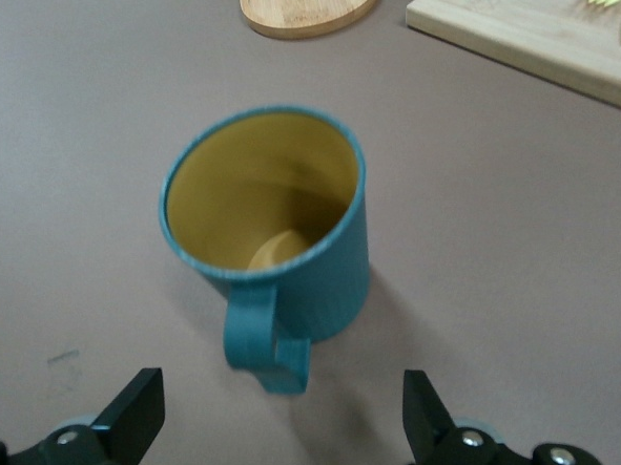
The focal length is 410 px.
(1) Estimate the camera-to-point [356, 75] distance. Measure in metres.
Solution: about 0.330 m
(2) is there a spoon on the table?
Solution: no, there's no spoon in view.
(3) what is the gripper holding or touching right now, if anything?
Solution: it isn't holding anything; its fingers are open and empty.
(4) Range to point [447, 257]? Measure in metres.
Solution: about 0.233 m
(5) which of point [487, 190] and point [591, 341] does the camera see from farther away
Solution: point [487, 190]
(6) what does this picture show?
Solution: a blue mug with a yellow inside sits on a plain greyish surface, with two black gripper fingers at the bottom and parts of wooden boards at the top.
